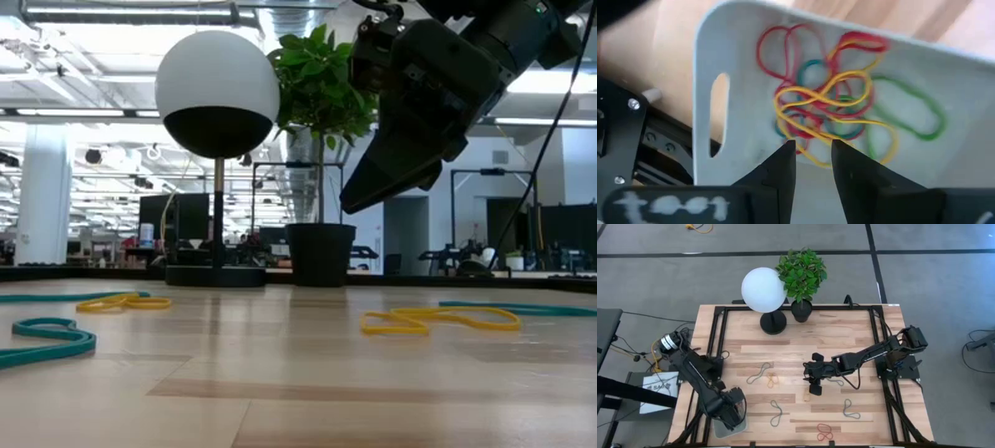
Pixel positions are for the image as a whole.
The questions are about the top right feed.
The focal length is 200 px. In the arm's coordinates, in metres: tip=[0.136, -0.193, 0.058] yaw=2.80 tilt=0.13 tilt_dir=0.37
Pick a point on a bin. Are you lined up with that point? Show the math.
Bin: pixel (721, 62)
Where the gripper would land: (817, 107)
Error right in the picture: about -0.052 m
Error up in the picture: about 0.043 m
Picture right, in the arm's axes = (cos(yaw), sin(yaw)) = (cos(2.80), sin(2.80)) = (-0.942, 0.335)
Picture up, in the arm's axes = (-sin(yaw), cos(yaw)) = (-0.335, -0.942)
Move = error right * picture right + error up * picture up = -0.052 * (-0.942, 0.335) + 0.043 * (-0.335, -0.942) = (0.035, -0.058) m
Goal = tip + move = (0.136, -0.193) + (0.035, -0.058) = (0.171, -0.251) m
Length of the move = sqrt(0.035^2 + (-0.058)^2) = 0.068 m
Lined up (within 0.02 m)? 0.068 >= 0.02, so no
